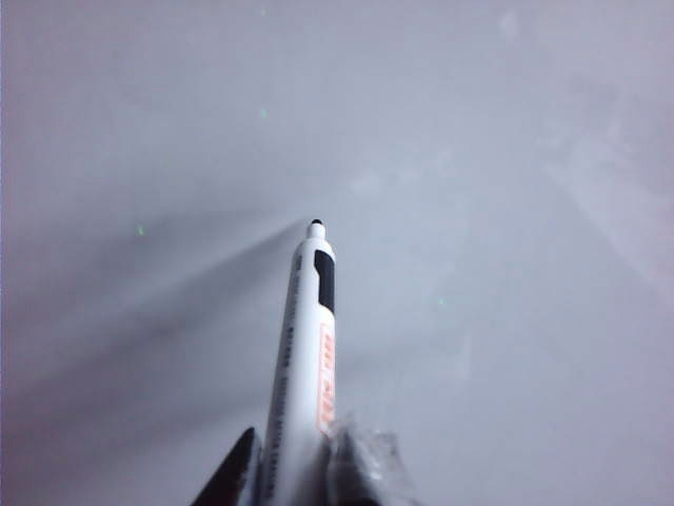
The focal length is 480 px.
Operator: How far back from the lens is the spot at pixel (531,292)? (Unit: metres)
Robot: ~0.198 m
Operator: Compare the depth of the spot at pixel (217,123) and the spot at pixel (100,254); which is closer to the camera?
Robot: the spot at pixel (217,123)
Operator: What is the depth value of the spot at pixel (130,326)? (Unit: metres)
Robot: ~0.258 m
